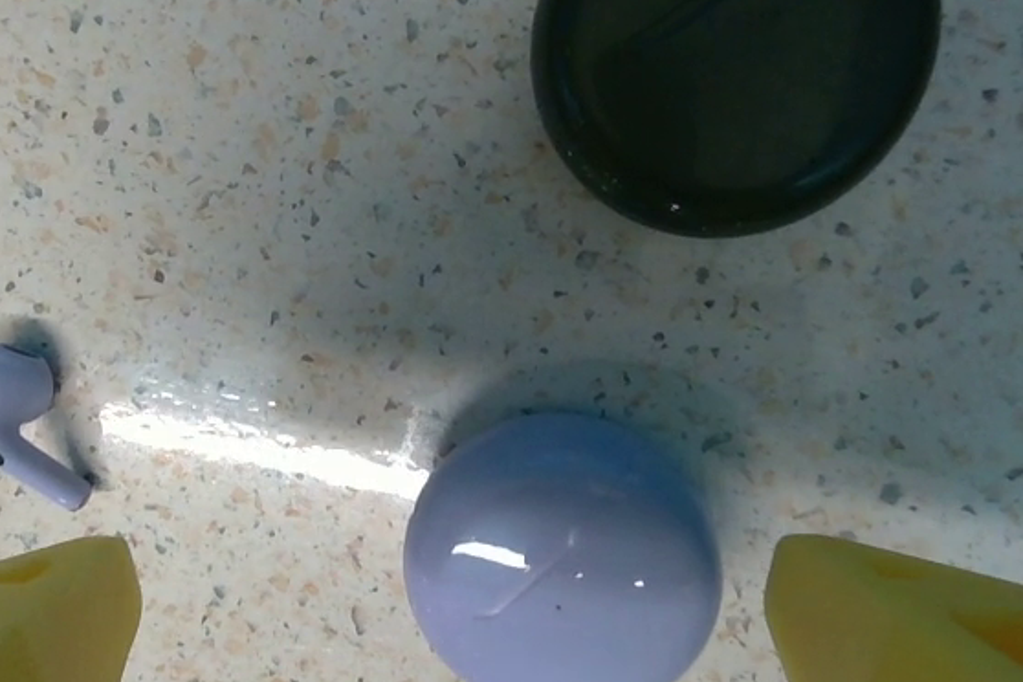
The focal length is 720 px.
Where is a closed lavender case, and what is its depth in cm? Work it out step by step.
Pixel: (563, 563)
Edges: (404, 563), (719, 563)
Apparent size = 719 - 404 = 315 px
True size: about 4.9 cm
Distance = focal length * true size / apparent size = 720 * 4.9 / 315 = 11.2 cm
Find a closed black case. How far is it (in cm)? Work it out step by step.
Pixel: (734, 33)
Edges: (532, 48), (937, 48)
Apparent size = 937 - 532 = 405 px
True size: about 4.8 cm
Distance = focal length * true size / apparent size = 720 * 4.8 / 405 = 8.5 cm
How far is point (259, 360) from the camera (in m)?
0.13
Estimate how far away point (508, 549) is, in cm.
10.7
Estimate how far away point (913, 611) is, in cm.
6.8
